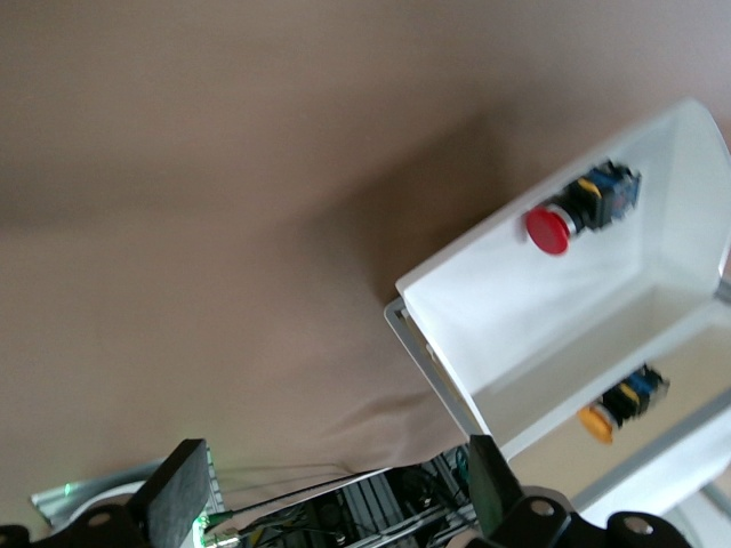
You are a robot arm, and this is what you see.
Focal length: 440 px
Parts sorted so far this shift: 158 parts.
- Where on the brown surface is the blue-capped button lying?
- No button with a blue cap is in view, and the two buttons that can be seen are in the white containers, not on the brown surface.
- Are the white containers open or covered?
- Open at the top
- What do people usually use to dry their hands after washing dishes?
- A towel
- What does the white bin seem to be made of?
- It looks like it is made of smooth, hard plastic.
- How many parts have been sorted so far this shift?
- 158 parts
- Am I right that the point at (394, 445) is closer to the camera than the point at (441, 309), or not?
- no
